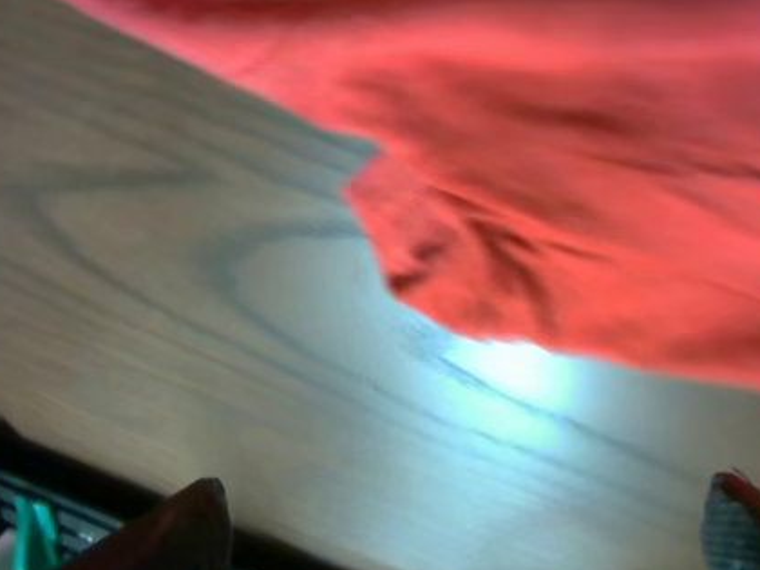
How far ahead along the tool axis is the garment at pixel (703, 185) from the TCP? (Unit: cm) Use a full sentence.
The gripper's remaining advance to be level with the garment at pixel (703, 185) is 10 cm.
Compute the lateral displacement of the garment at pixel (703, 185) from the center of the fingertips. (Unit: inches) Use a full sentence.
Centering the tool tip on the garment at pixel (703, 185) calls for a sideways translation of 3 in right.
